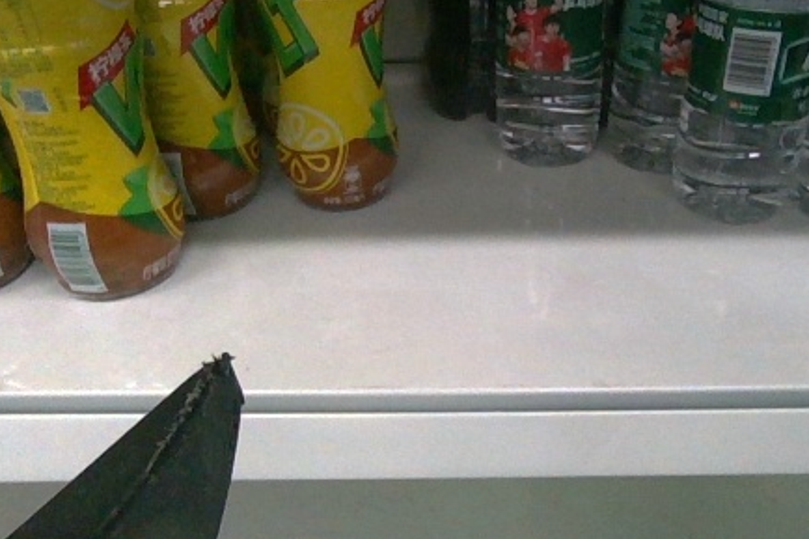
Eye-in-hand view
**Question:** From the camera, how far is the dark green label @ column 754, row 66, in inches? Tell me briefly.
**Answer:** About 14 in.

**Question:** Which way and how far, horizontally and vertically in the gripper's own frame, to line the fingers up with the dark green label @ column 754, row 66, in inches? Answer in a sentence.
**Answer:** It's 5 in to the right and 2 in down in the gripper's frame.

